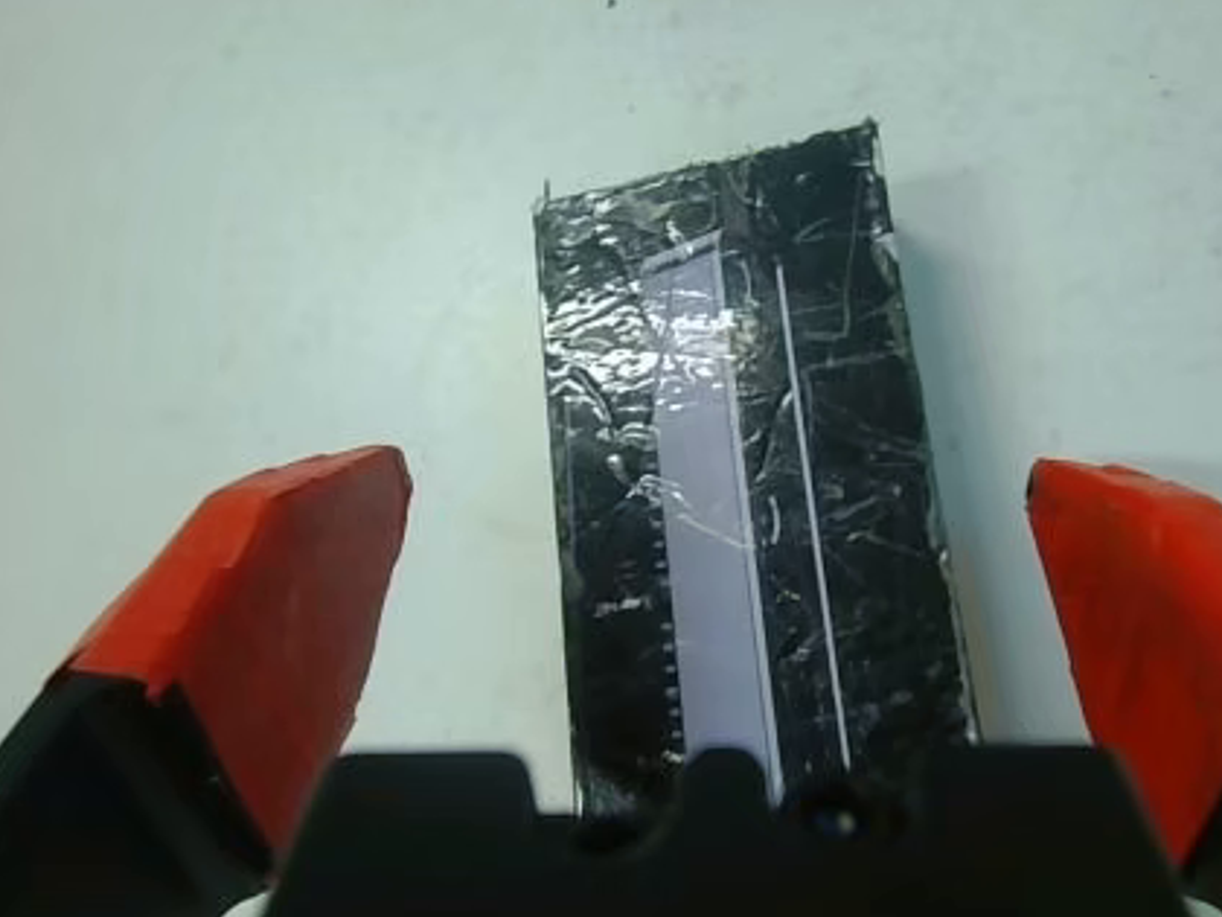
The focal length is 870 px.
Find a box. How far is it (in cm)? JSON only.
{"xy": [749, 499], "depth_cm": 12.7}
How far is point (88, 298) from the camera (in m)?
0.196
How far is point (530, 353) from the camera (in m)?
0.169
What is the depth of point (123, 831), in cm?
7.2
